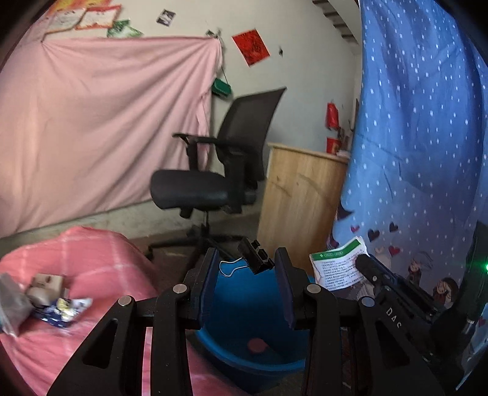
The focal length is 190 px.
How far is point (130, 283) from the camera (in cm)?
22.0
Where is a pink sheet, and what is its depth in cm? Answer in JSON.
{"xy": [100, 122], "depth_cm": 74.4}
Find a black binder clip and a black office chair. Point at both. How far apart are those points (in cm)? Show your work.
Black binder clip: pixel (255, 259), depth ~ 12.1 cm
Black office chair: pixel (198, 189), depth ~ 71.9 cm
Difference in the image plane ~ 21.5 cm
Depth difference = 71.9 - 12.1 = 59.8 cm
Total distance = sqrt(difference in the image plane**2 + depth difference**2) = sqrt(21.5**2 + 59.8**2) = 63.5 cm
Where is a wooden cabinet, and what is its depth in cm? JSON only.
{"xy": [299, 195], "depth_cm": 67.9}
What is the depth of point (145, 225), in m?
1.191
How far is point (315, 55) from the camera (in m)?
1.733
